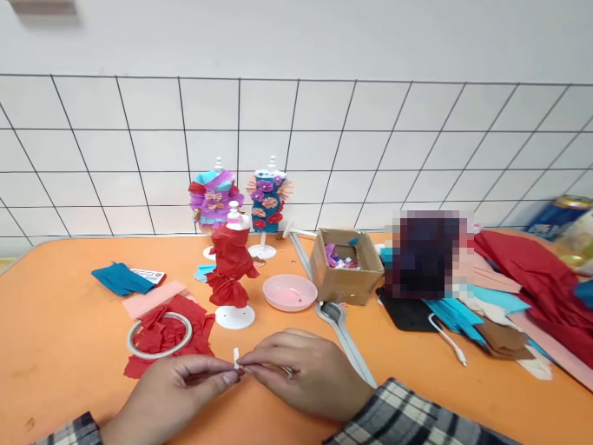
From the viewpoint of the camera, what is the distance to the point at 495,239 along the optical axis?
590 mm

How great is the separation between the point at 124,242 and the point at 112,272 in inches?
5.33

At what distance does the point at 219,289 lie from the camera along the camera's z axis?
1.007 ft

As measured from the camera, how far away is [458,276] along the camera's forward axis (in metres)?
0.53

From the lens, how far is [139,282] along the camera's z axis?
42.5cm

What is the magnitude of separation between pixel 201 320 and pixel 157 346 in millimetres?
77

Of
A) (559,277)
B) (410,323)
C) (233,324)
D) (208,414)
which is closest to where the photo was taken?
(208,414)

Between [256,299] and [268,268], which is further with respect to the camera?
[268,268]

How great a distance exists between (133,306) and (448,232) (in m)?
0.51

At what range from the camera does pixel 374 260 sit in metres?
0.46

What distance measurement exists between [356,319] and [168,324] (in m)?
0.29

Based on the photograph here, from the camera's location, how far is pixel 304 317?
0.42 metres

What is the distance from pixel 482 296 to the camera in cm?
49.1

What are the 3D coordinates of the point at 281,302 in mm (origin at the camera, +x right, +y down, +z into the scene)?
(-26, 177, 439)

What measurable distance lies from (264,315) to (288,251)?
23.1 cm

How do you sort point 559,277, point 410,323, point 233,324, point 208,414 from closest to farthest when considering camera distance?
1. point 208,414
2. point 233,324
3. point 410,323
4. point 559,277

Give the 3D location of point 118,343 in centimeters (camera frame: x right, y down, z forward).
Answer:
(-24.5, 22.2, 31.6)

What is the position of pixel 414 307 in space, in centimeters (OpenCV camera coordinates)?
(18.6, 18.5, 47.6)

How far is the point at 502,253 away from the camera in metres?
0.55

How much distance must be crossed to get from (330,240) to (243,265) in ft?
0.90

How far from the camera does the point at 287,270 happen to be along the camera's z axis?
0.54 meters

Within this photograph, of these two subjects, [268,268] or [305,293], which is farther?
[268,268]

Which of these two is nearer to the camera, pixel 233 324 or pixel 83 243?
pixel 233 324
